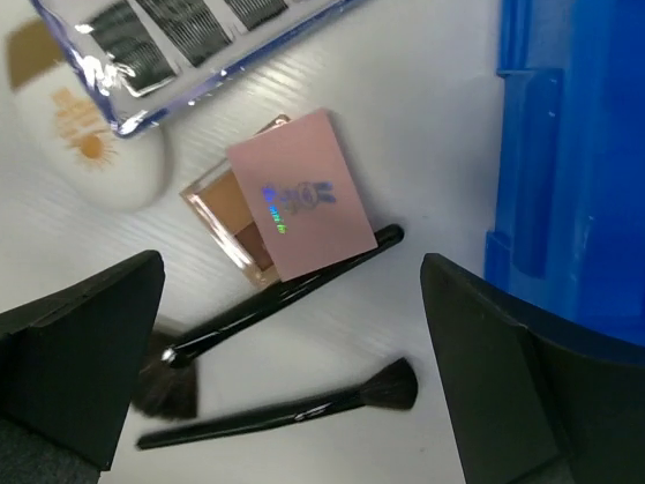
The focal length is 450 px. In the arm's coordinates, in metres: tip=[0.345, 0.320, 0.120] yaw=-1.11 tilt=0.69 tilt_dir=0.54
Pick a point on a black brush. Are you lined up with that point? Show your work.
Black brush: at (391, 388)
Going straight down, the gripper lands at: (307, 214)
Error right in the image: about 0.047 m
Error up in the image: about -0.104 m
Image right, in the arm's axes = (cos(yaw), sin(yaw)) = (cos(-1.11), sin(-1.11)) = (0.445, -0.896)
Image up, in the arm's axes = (-sin(yaw), cos(yaw)) = (0.896, 0.445)
Move = error right * image right + error up * image up = 0.047 * (0.445, -0.896) + (-0.104) * (0.896, 0.445) = (-0.072, -0.088) m
Target = tip + move = (0.345, 0.320) + (-0.072, -0.088) = (0.273, 0.232) m
Distance to move = sqrt((-0.072)^2 + (-0.088)^2) = 0.114 m
Lined up (within 0.02 m)? 0.114 >= 0.02, so no
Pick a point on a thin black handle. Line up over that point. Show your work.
Thin black handle: at (337, 402)
Going straight down, the gripper lands at: (307, 214)
Error right in the image: about 0.016 m
Error up in the image: about -0.115 m
Image right, in the arm's axes = (cos(yaw), sin(yaw)) = (cos(-1.11), sin(-1.11)) = (0.445, -0.896)
Image up, in the arm's axes = (-sin(yaw), cos(yaw)) = (0.896, 0.445)
Move = error right * image right + error up * image up = 0.016 * (0.445, -0.896) + (-0.115) * (0.896, 0.445) = (-0.096, -0.066) m
Target = tip + move = (0.345, 0.320) + (-0.096, -0.066) = (0.249, 0.254) m
Distance to move = sqrt((-0.096)^2 + (-0.066)^2) = 0.116 m
Lined up already (within 0.02 m)? 0.116 >= 0.02, so no
